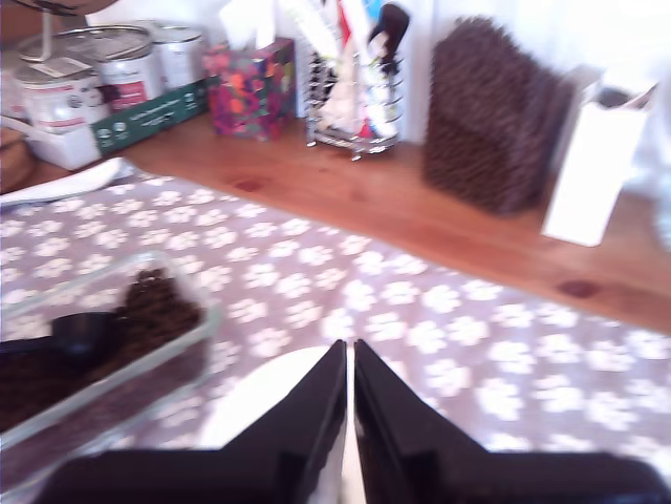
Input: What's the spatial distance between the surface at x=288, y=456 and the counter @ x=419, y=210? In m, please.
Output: 0.523
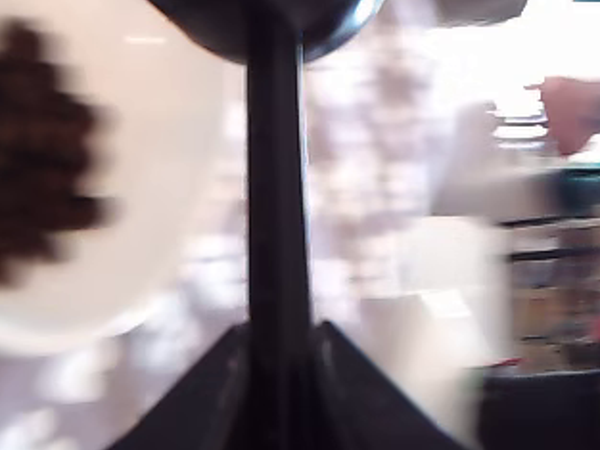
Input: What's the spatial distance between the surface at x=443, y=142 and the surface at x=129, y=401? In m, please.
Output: 0.237
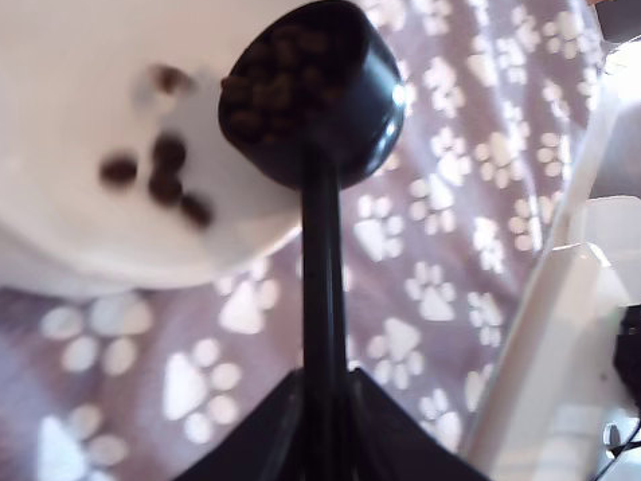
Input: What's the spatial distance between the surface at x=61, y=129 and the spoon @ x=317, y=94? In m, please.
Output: 0.061
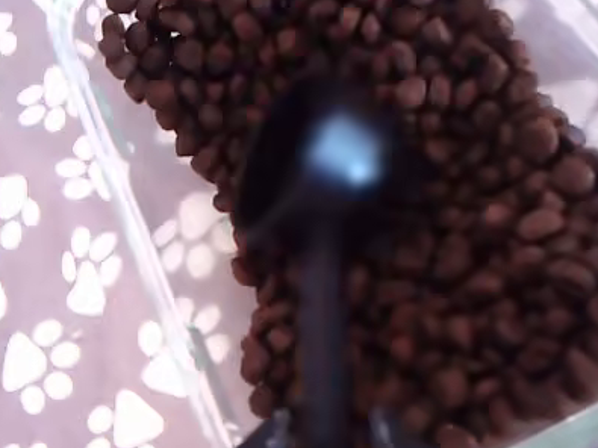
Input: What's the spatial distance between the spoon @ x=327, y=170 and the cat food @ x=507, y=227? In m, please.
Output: 0.044
